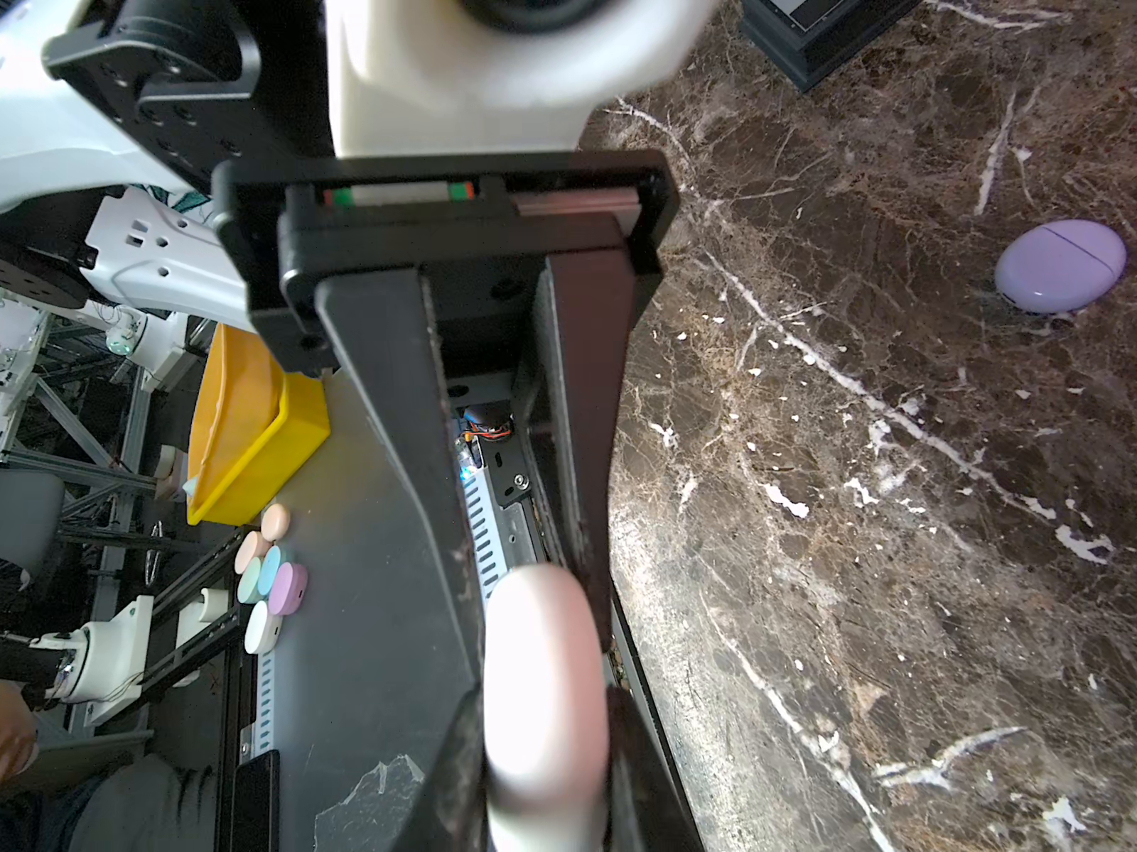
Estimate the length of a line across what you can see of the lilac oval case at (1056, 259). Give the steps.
Actual size ≈ 4.9 cm
Opposite edges: (1037, 226), (1084, 307)
Size in the image = √((1084 − 1037)² + (307 − 226)²) = 94 px
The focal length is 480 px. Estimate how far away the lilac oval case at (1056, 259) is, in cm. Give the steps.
Distance = focal length × actual size / size in the image = 480 × 4.9 / 94 = 25.0 cm
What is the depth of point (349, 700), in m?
0.501
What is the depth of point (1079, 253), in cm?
25.9
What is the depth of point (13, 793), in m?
0.705
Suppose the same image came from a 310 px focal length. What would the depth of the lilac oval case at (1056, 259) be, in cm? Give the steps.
Distance = focal length × actual size / size in the image = 310 × 4.9 / 94 = 16.2 cm
